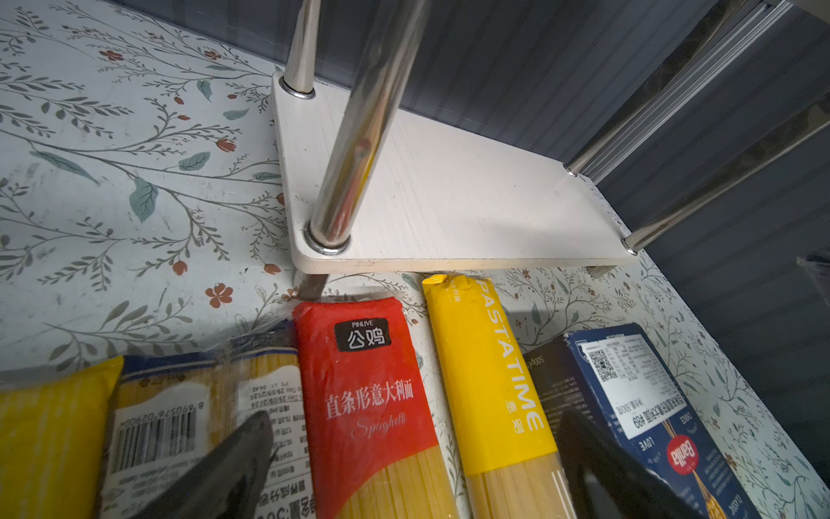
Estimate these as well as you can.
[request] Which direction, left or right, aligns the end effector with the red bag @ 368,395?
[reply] left
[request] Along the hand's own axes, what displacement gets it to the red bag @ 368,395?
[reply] Left 2.8 cm, down 6.4 cm, forward 6.5 cm
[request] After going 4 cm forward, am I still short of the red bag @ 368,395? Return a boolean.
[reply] True
